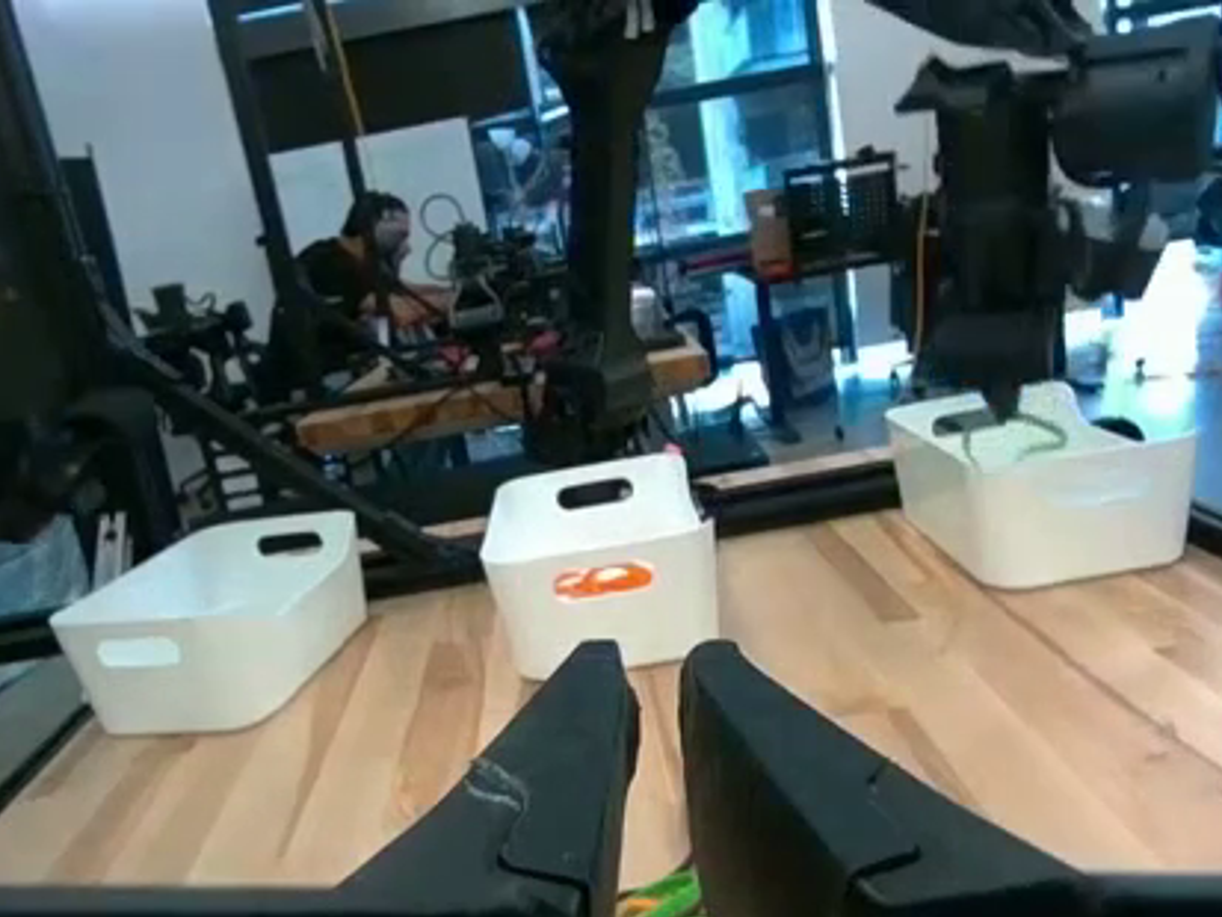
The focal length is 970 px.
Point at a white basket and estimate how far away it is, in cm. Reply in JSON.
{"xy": [202, 637], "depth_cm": 56.9}
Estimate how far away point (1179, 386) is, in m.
3.683
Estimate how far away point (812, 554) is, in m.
0.705
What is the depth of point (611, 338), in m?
0.708
